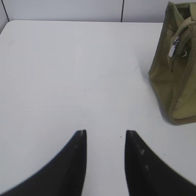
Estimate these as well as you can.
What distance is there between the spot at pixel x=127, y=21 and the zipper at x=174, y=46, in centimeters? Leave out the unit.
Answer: 40.0
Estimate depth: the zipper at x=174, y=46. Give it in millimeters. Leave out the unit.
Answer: 360
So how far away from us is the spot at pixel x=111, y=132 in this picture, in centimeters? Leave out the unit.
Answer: 41.7
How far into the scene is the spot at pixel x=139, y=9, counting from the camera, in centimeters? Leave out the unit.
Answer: 67.9
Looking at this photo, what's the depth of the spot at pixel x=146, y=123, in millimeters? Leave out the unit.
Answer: 433
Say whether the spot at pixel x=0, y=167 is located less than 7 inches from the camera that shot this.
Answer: nope
